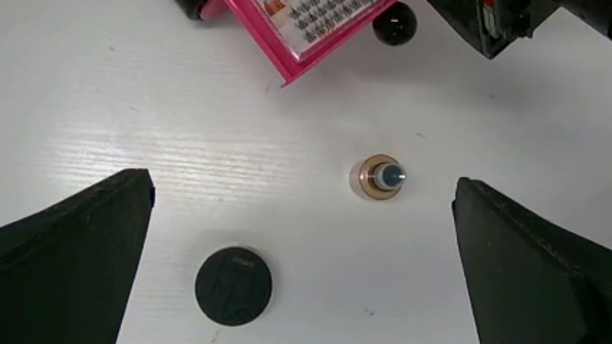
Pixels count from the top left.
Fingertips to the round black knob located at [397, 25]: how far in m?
0.248m
